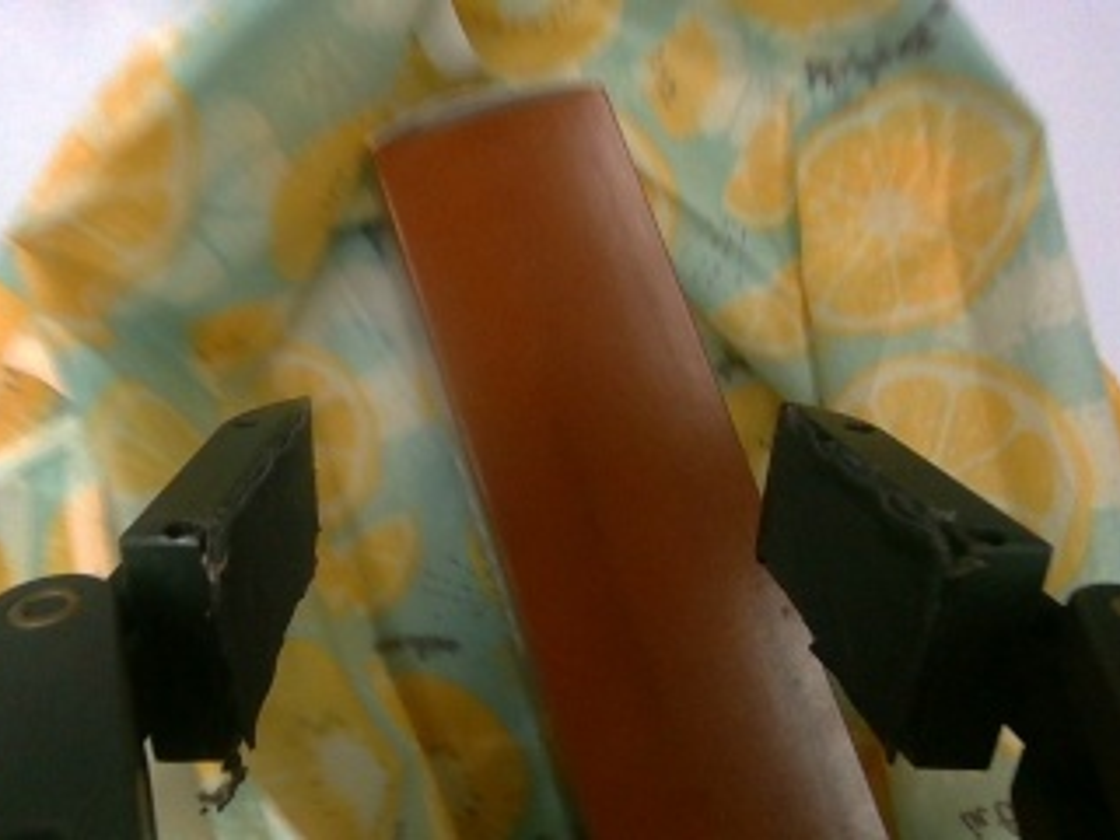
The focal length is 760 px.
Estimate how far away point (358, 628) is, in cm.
17.3
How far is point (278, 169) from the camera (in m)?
0.14
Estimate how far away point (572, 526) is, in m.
0.13
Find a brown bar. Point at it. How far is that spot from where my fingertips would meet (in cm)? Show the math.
Where the fingertips would meet: pixel (524, 463), depth ~ 11.2 cm
Brown bar: pixel (694, 722), depth ~ 12.8 cm
Ahead = object depth - fingertip depth = 12.8 - 11.2 = 1.6 cm
Right of the fingertips ~ 3.0 cm
Down from the fingertips ~ 4.5 cm
Distance = sqrt(ahead**2 + right**2 + down**2) = sqrt(1.6**2 + 3.0**2 + 4.5**2) = 5.6 cm
